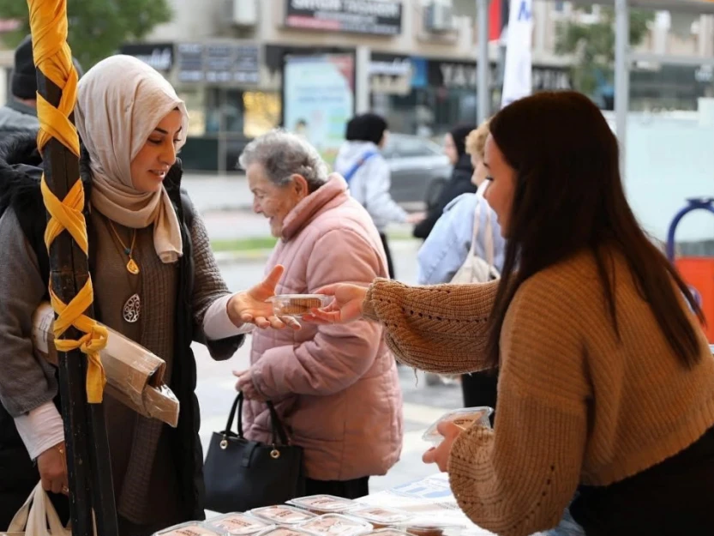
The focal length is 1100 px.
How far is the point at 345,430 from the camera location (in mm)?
3809

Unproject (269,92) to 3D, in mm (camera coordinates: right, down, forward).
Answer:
(-2585, -5195, 32661)

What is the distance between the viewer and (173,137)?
9.10ft

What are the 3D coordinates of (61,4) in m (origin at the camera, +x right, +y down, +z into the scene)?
(-0.60, -0.53, 2.24)

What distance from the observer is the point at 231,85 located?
105 feet

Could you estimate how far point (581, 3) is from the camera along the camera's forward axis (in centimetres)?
862

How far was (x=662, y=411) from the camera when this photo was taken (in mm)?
2151

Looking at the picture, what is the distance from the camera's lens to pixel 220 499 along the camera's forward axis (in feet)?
12.3

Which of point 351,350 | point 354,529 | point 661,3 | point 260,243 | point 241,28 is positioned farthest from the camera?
point 241,28

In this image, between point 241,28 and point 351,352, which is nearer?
point 351,352

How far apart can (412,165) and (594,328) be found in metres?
21.9

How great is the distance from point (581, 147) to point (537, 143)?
8cm

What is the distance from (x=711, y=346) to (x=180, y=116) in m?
1.70

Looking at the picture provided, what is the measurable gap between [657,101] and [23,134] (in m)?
6.40

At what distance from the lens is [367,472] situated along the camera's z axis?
12.7 feet

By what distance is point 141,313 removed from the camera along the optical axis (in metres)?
2.83

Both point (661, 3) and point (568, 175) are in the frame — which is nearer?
point (568, 175)

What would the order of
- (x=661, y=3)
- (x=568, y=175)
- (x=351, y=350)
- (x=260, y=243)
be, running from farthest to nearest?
(x=260, y=243), (x=661, y=3), (x=351, y=350), (x=568, y=175)

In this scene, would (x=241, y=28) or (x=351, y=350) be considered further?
(x=241, y=28)

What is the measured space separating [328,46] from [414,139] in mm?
10042

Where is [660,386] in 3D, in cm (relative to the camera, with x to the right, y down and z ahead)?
(59, 23, 214)

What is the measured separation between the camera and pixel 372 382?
3898 mm

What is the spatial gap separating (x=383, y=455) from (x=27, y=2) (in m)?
2.19
